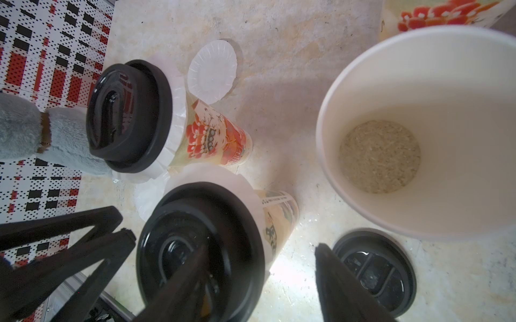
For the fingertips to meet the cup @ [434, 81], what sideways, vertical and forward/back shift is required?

Travel 0.098 metres right, 0.079 metres up and 0.048 metres forward.

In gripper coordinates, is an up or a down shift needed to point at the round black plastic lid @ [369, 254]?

In the gripper frame, the vertical direction toward the round black plastic lid @ [369, 254] is down.

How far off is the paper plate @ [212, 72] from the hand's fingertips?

It's 0.339 metres.

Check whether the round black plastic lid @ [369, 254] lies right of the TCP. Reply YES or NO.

YES

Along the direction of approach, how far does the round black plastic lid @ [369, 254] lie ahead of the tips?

Still 0.080 metres.

